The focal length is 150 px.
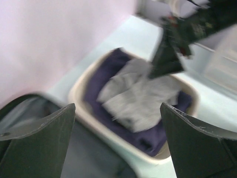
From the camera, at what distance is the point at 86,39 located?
563mm

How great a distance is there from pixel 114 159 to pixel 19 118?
29.7 cm

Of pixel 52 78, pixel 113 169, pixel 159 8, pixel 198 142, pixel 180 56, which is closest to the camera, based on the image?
pixel 198 142

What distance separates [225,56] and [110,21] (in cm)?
46.7

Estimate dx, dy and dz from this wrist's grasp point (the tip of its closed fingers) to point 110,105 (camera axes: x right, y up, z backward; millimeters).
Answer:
(-26, -28, -249)

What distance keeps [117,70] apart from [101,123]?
187 mm

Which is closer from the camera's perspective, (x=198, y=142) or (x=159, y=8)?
(x=198, y=142)

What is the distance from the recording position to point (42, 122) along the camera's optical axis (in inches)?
3.93

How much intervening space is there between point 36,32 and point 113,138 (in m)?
0.35

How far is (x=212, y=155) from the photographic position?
0.216 ft

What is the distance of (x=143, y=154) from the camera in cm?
35.1

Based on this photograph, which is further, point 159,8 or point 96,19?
point 159,8

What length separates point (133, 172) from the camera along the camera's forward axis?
0.31 meters

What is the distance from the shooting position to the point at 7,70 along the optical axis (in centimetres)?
36.0

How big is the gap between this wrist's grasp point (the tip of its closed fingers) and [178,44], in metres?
0.18

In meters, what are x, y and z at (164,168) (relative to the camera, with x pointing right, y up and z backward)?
(0.126, -0.226, -0.403)

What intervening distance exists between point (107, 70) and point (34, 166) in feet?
1.41

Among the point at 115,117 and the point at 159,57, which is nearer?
the point at 159,57

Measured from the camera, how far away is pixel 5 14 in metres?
0.30

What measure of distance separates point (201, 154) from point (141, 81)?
0.36 metres

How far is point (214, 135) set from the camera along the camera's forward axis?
2.74 inches

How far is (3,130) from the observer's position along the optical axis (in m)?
0.38

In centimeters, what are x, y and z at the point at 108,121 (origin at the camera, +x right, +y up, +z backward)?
(-3.4, -9.5, -42.1)

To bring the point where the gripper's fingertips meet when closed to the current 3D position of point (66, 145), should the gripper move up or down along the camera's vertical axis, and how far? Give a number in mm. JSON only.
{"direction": "down", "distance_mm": 31}

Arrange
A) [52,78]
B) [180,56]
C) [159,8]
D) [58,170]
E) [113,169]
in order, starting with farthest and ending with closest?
[159,8] → [52,78] → [113,169] → [180,56] → [58,170]

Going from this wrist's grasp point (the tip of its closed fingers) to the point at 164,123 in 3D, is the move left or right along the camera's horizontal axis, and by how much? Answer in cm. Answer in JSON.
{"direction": "right", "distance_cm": 4.3}

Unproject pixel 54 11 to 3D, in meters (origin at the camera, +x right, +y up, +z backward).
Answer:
(-0.181, 0.214, -0.390)
